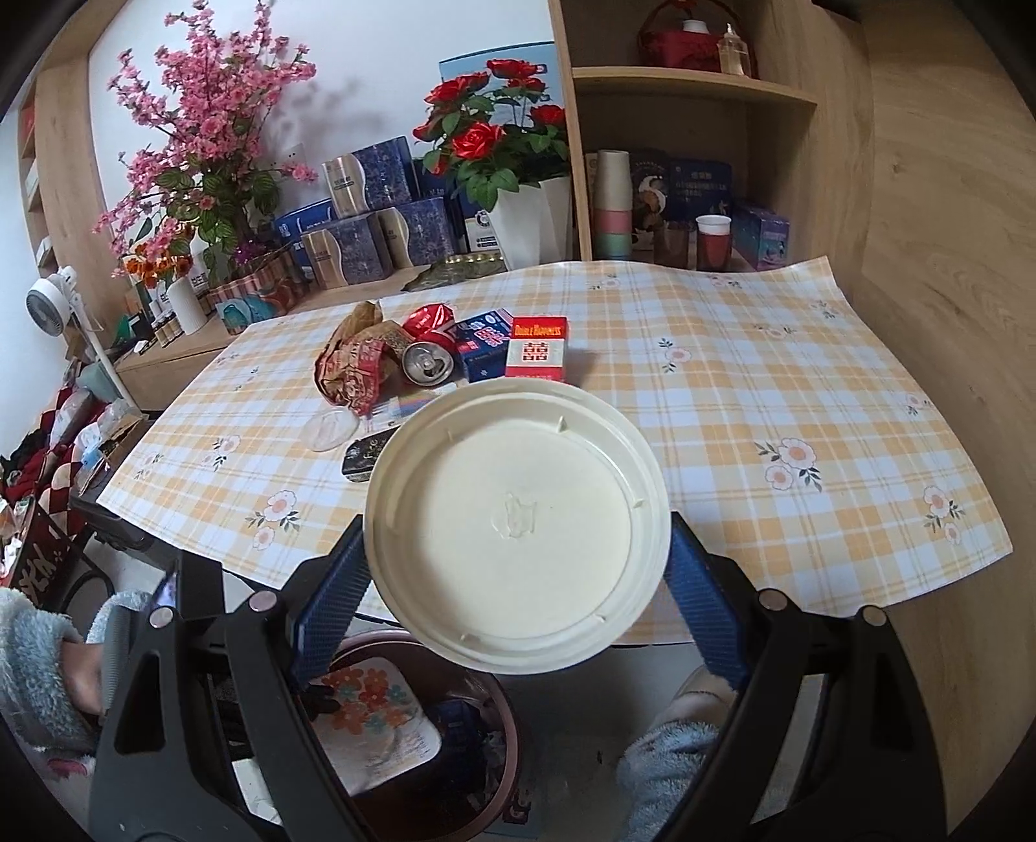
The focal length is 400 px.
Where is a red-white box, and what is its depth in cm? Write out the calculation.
Location: (537, 343)
Opposite edges: (509, 345), (565, 349)
Size in pixels = √((565 − 509)² + (349 − 345)²) = 56 px
Physical size ≈ 5.6 cm
Depth = focal length × physical size / size in pixels = 400 × 5.6 / 56 = 40.0 cm
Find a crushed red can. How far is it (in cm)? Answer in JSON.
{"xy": [429, 317], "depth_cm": 45.3}
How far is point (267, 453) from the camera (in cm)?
39.3
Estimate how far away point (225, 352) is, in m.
0.675
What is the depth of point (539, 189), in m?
0.577
